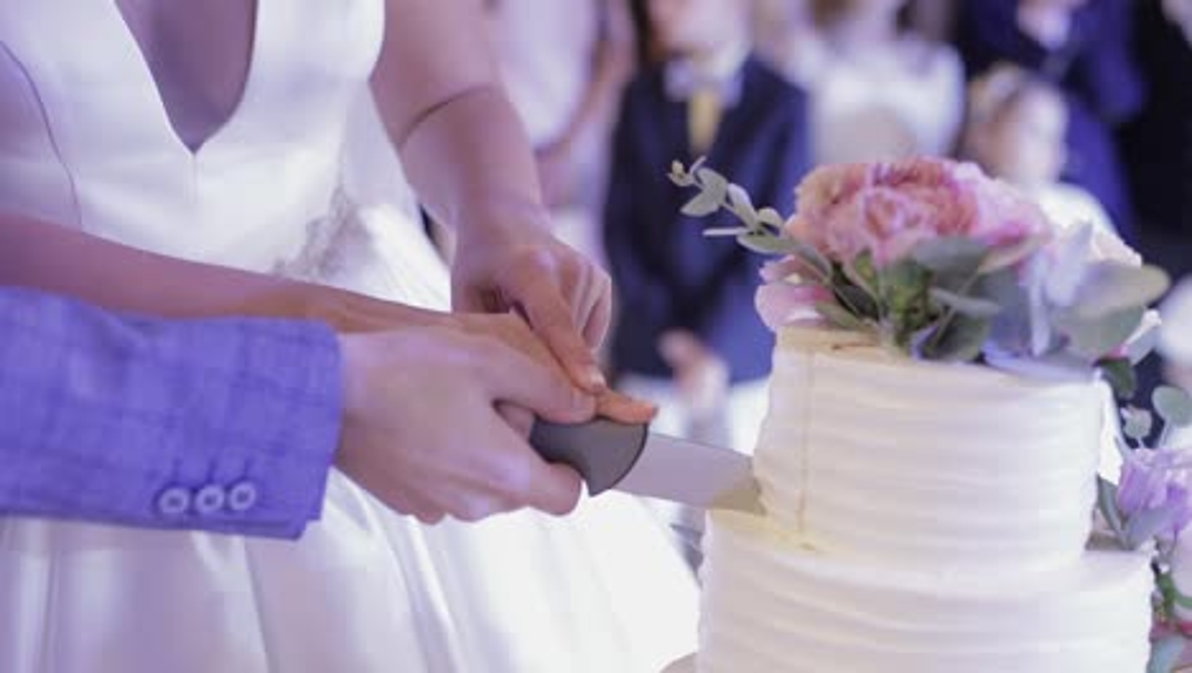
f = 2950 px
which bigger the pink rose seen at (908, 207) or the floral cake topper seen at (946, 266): the floral cake topper
